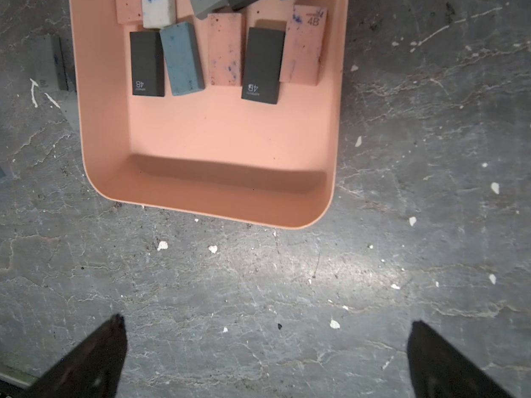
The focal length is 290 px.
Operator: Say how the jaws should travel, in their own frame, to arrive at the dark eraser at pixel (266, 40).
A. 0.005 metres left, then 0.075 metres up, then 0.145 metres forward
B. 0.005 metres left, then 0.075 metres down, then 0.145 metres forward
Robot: A. 0.005 metres left, then 0.075 metres up, then 0.145 metres forward
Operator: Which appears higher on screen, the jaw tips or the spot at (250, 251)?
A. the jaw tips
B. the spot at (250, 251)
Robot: B. the spot at (250, 251)
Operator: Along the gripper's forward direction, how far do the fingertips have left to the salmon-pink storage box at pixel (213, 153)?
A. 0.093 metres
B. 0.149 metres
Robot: B. 0.149 metres
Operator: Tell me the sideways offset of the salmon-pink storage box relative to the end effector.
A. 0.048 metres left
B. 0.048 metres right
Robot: A. 0.048 metres left
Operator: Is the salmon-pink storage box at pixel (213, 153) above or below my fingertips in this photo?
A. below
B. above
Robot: B. above
